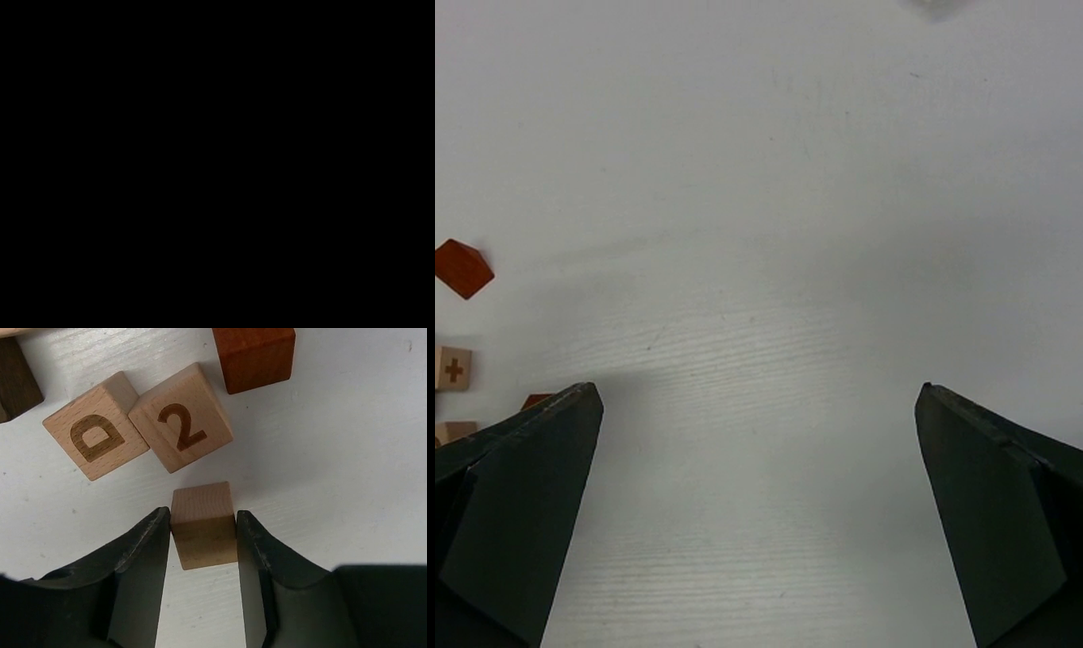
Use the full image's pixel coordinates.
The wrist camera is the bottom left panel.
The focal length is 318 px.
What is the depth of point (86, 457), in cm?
12.5
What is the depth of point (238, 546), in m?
0.13
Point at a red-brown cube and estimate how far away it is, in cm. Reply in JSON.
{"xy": [251, 335], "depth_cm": 11.9}
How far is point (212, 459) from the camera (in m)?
0.16
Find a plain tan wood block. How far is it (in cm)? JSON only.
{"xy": [203, 527], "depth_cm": 14.2}
